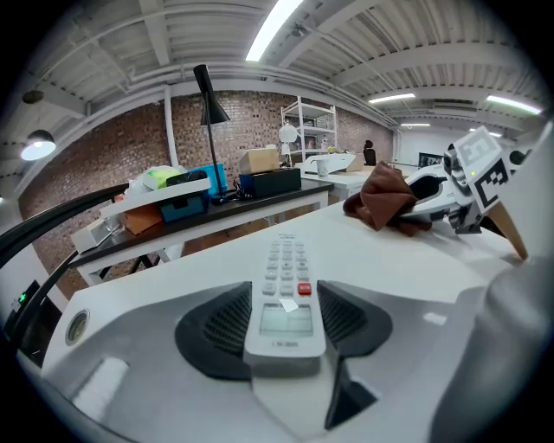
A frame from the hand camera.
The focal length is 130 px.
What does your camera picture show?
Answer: It shows a white remote control between my gripper's fingers at a white table, in a workshop-like room with desks, boxes and shelves.
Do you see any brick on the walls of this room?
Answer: Yes, the walls are partly brick.
Can you see whether the spot at (x=192, y=211) or the white remote control at (x=286, y=298) is farther from the camera?
Answer: The spot at (x=192, y=211) is deeper.
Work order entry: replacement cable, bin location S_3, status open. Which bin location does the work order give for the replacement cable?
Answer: The bin location is S_3.
what is distance of the dark desk at (x=217, y=208) to the camera
Use cm.
Answer: The camera is 40.3cm from the dark desk at (x=217, y=208).
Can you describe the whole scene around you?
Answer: I'm at a white table in a bright room with brick walls and a white ceiling with exposed beams. A white remote control is right in front of me, with a crumpled brown cloth and another robotic gripper further along the table. Behind them is a dark-topped desk holding boxes and a lamp, with white shelving near the back wall.
